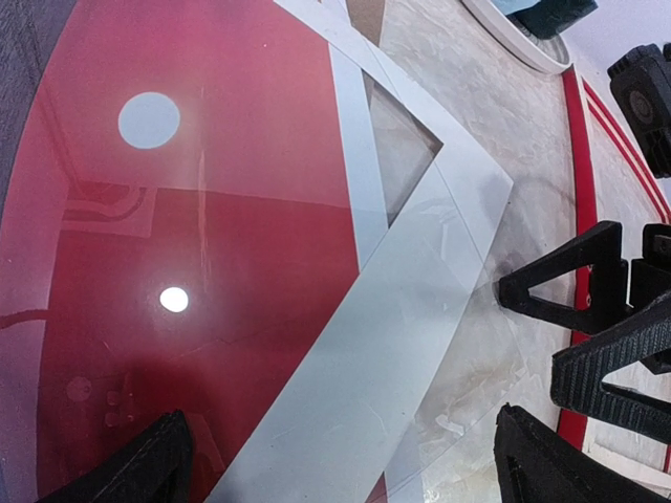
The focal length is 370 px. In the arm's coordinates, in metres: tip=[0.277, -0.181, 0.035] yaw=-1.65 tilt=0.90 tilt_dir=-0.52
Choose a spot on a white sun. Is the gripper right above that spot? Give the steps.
White sun: at (147, 119)
Going straight down, the gripper lands at: (306, 425)
Error right in the picture ≈ -0.065 m
Error up in the picture ≈ 0.104 m
Picture right, in the arm's axes = (cos(yaw), sin(yaw)) = (cos(-1.65), sin(-1.65)) = (-0.079, -0.997)
Picture up, in the arm's axes = (-sin(yaw), cos(yaw)) = (0.997, -0.079)
Move = error right × picture right + error up × picture up = -0.065 × (-0.079, -0.997) + 0.104 × (0.997, -0.079) = (0.109, 0.057) m
Target = tip + move = (0.277, -0.181) + (0.109, 0.057) = (0.386, -0.124) m
Distance to move = √(0.109² + 0.057²) = 0.123 m
Lined up (within 0.02 m)? 0.123 ≥ 0.02, so no
